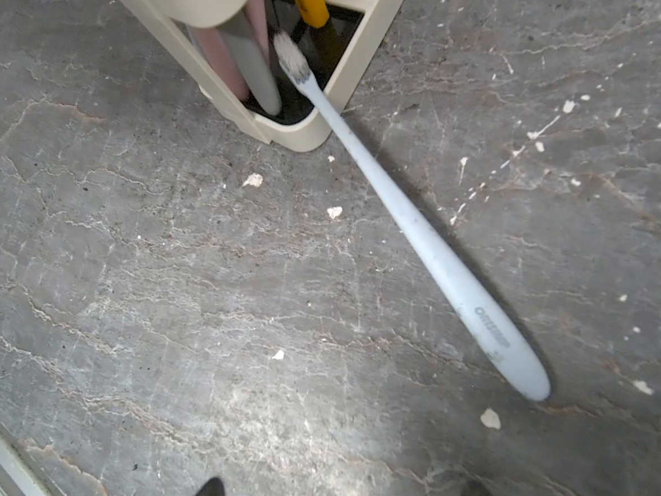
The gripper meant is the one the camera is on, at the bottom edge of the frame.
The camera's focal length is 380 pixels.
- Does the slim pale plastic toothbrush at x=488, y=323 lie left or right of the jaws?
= right
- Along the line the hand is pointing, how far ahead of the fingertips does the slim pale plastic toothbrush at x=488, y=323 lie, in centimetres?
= 6.8
